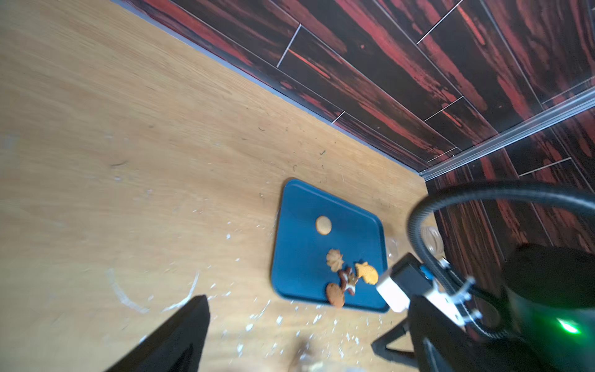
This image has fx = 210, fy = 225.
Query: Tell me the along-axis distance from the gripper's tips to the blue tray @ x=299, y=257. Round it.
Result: around 24 cm
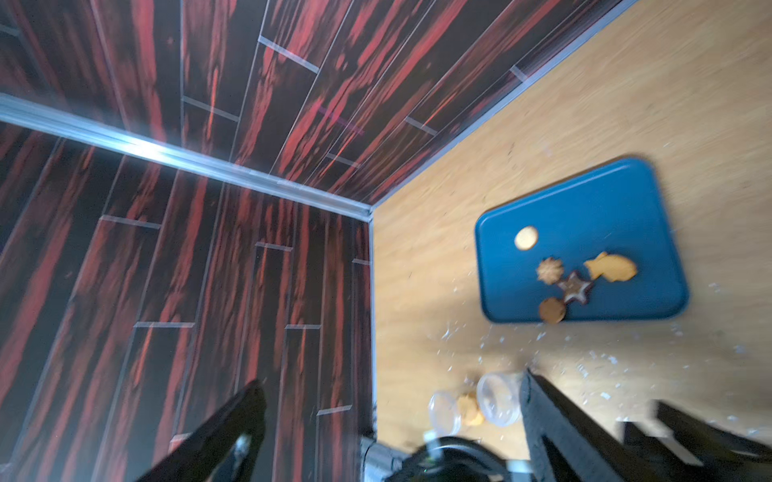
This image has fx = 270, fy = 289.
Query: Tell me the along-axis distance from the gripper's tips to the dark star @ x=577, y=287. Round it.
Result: around 29 cm
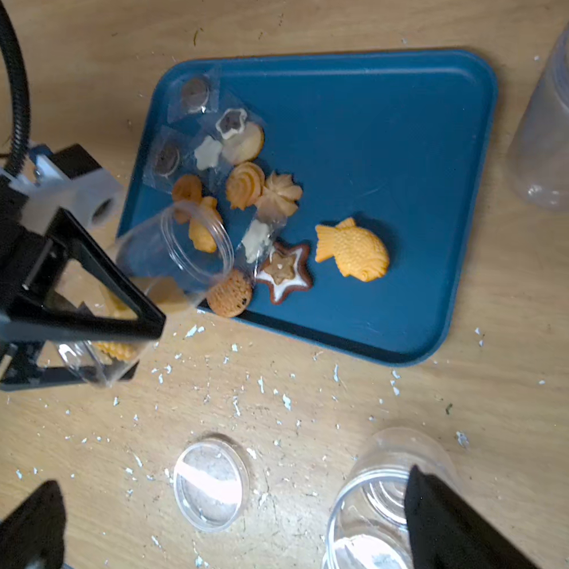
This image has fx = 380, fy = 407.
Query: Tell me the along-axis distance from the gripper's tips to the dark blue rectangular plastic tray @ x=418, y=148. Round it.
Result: around 24 cm
